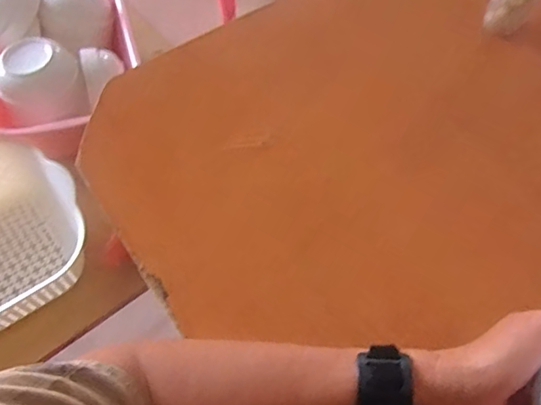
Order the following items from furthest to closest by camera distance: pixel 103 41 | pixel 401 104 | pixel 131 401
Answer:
pixel 103 41, pixel 401 104, pixel 131 401

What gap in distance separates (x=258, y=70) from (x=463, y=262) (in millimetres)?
274

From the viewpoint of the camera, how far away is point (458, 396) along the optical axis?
1.101 ft

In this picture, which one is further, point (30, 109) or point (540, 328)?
point (30, 109)

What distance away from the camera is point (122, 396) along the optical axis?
31.9 cm

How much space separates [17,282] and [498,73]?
2.046ft

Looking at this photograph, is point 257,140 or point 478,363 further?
point 257,140

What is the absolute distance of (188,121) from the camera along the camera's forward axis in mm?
507

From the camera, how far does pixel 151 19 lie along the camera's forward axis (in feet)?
5.169

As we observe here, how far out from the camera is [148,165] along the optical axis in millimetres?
490

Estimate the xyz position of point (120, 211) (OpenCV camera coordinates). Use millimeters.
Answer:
(-137, 9, 465)

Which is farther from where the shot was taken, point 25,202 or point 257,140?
point 25,202

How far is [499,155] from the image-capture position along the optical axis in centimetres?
52.2

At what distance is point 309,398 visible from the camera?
33.7 cm

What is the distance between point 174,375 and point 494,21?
50.4 cm

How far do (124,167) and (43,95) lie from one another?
0.282 metres

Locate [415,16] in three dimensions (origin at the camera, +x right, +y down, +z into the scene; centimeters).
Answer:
(15.6, -19.9, 58.4)

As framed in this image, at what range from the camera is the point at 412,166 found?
50.6cm

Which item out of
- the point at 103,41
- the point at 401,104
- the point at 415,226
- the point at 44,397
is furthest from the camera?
the point at 103,41

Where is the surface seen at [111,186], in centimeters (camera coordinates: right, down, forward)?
(-14.8, -1.4, 47.7)

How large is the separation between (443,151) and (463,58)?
4.71 inches

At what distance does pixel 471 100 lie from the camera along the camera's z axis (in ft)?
1.797

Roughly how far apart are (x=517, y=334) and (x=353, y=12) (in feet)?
1.268
